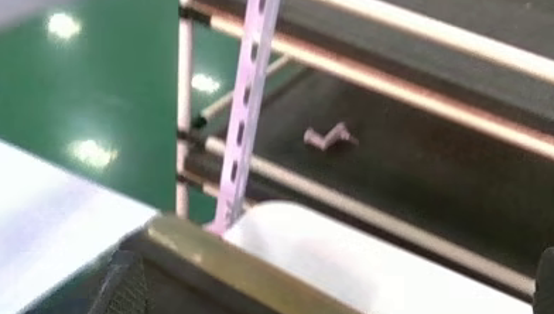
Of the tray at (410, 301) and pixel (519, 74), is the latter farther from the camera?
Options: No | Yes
Yes
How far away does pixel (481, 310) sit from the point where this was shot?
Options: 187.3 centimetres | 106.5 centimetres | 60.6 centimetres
60.6 centimetres
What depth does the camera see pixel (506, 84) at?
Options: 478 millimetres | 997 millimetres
997 millimetres
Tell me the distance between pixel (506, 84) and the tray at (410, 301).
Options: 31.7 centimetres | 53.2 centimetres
53.2 centimetres
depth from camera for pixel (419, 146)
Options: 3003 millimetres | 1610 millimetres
1610 millimetres
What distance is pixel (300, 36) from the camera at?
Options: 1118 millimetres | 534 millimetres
1118 millimetres
